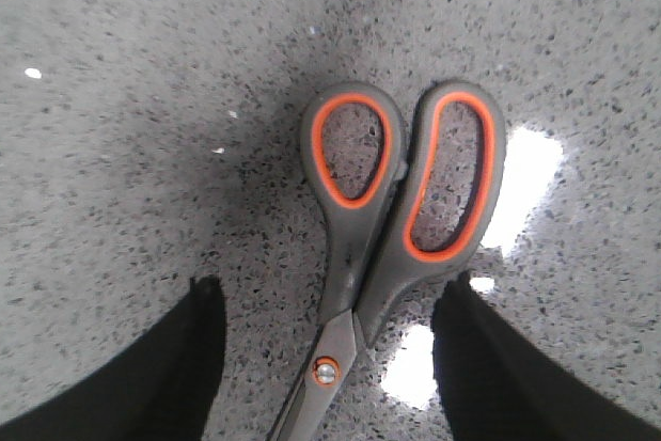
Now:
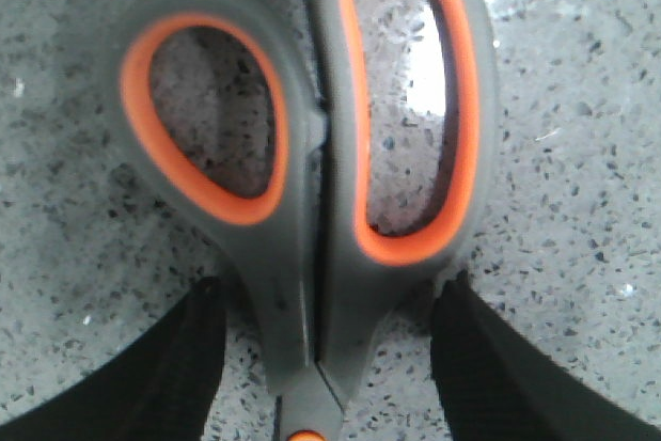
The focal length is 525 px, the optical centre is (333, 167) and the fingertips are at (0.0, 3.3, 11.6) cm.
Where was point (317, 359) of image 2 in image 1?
[354, 308]
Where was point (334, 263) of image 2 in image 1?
[385, 247]
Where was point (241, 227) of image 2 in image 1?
[342, 209]
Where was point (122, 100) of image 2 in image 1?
[311, 123]
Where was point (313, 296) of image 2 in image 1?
[366, 266]
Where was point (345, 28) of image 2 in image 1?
[432, 125]
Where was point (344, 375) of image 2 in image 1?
[367, 323]
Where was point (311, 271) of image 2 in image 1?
[370, 252]
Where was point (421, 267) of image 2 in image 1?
[433, 267]
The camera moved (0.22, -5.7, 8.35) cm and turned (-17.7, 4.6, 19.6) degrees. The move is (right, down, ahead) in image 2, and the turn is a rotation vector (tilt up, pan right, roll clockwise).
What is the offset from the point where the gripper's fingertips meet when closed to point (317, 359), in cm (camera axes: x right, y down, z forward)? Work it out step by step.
Match in image 1: (354, 308)
Lens distortion: small
Without the rotation = (354, 308) rotated by (17.7, -4.6, -19.6) degrees = (330, 138)
Parallax in y = 138 − 359 = -221 px
Pixels from centre = 138 − 167 = -29 px
Depth = (focal length × move down − pixels from centre × move ahead) ÷ parallax = (525 × (-5.7) − (-29) × 8.35) ÷ (-221) = (-2992.5 − (-242.15)) ÷ (-221) = -2750.35 ÷ (-221) = 12.4 cm
Right of the camera = (x − centre x) × depth ÷ focal length = (317 − 333) × 12.4 ÷ 525 = -0.4 cm
Down from the camera = (y − centre y) × depth ÷ focal length = (359 − 167) × 12.4 ÷ 525 = 4.5 cm
From the fingertips = (right, down, depth) − fingertips = (-0.4, 4.5, 12.4) − (0.0, 3.3, 11.6) = (-0.4, 1.2, 0.8) cm
Would closing now pinch that exact spot? maybe
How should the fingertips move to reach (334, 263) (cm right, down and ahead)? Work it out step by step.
Match in image 1: (385, 247)
Lens distortion: small
Without the rotation = (385, 247) rotated by (17.7, -4.6, -19.6) degrees = (339, 72)
Parallax in y = 72 − 263 = -191 px
Pixels from centre = 72 − 167 = -95 px
Depth = (focal length × move down − pixels from centre × move ahead) ÷ parallax = (525 × (-5.7) − (-95) × 8.35) ÷ (-191) = (-2992.5 − (-793.25)) ÷ (-191) = -2199.25 ÷ (-191) = 11.5 cm
Right of the camera = (x − centre x) × depth ÷ focal length = (334 − 333) × 11.5 ÷ 525 = 0.0 cm
Down from the camera = (y − centre y) × depth ÷ focal length = (263 − 167) × 11.5 ÷ 525 = 2.1 cm
From the fingertips = (right, down, depth) − fingertips = (0.0, 2.1, 11.5) − (0.0, 3.3, 11.6) = (0.0, -1.2, -0.1) cm
Would closing now pinch that exact spot? maybe
